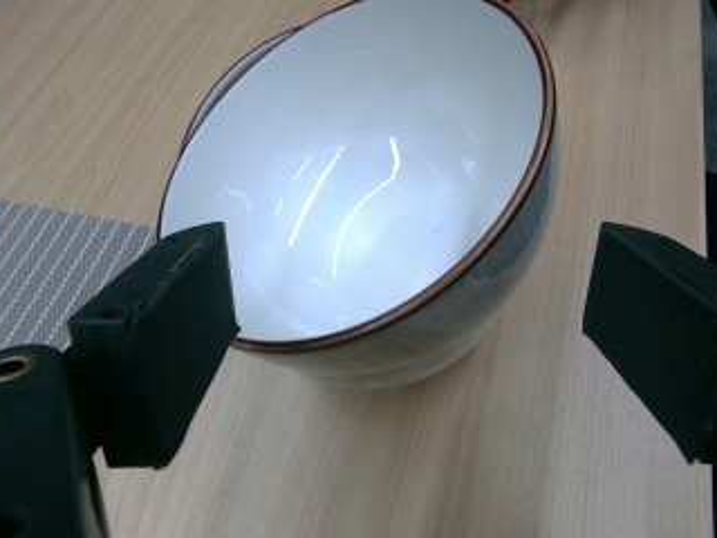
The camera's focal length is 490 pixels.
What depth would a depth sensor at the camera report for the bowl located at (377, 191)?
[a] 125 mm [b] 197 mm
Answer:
b
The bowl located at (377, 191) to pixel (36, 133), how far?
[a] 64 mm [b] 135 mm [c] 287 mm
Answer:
c
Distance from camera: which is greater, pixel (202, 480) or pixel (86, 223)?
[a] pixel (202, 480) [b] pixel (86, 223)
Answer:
b
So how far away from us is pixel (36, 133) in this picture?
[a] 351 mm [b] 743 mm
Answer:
a
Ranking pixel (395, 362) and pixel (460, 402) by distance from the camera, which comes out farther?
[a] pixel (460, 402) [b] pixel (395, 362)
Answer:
a
